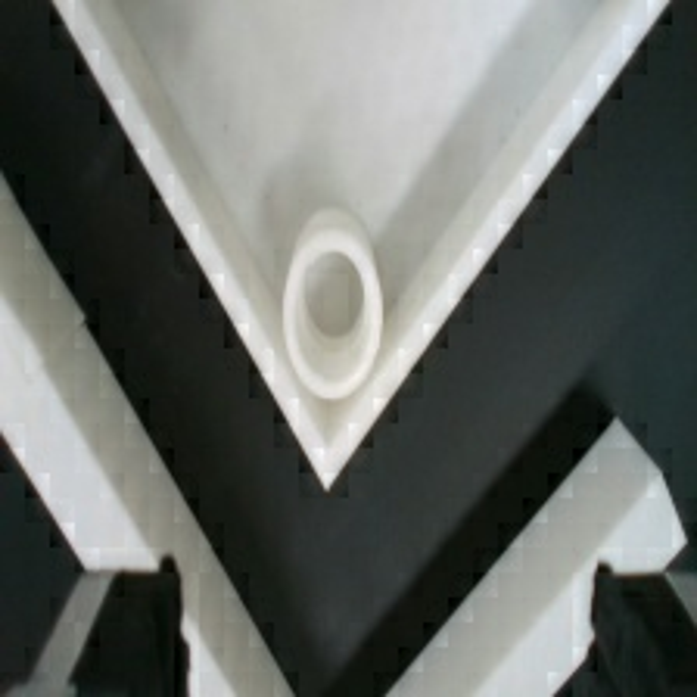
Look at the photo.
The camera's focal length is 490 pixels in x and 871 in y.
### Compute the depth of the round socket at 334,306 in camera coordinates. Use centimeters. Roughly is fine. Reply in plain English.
The camera is separated from the round socket at 334,306 by 18cm.

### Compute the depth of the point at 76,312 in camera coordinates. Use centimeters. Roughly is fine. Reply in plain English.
The camera is separated from the point at 76,312 by 18cm.

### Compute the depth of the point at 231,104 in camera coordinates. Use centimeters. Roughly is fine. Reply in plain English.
The camera is separated from the point at 231,104 by 17cm.

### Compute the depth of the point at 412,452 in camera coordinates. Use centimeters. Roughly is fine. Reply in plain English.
The camera is separated from the point at 412,452 by 20cm.

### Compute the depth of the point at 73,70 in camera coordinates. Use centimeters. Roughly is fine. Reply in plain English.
The camera is separated from the point at 73,70 by 17cm.

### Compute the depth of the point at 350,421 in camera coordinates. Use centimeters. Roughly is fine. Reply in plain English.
The camera is separated from the point at 350,421 by 16cm.

